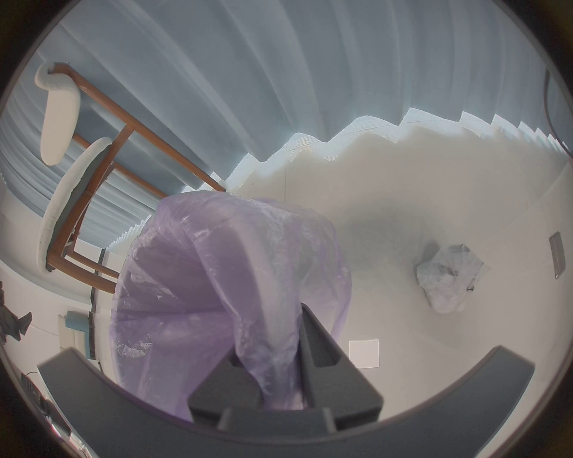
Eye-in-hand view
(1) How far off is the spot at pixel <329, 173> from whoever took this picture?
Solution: 40.0 centimeters.
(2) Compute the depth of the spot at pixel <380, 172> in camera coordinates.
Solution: 33.7 centimeters.
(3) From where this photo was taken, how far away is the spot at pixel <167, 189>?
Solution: 63.1 centimeters.
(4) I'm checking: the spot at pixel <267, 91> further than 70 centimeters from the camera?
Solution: No.
